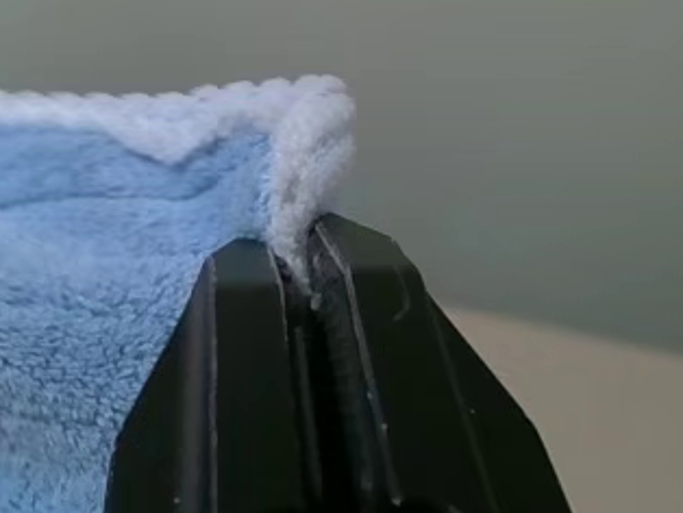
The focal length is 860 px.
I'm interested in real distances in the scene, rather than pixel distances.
- dist the point at (410, 335) to the point at (14, 420): 5 cm
- foreground pick, the point at (79, 138) vs the point at (116, 477): The point at (116, 477)
- the point at (410, 335) z distance from camera: 7 cm
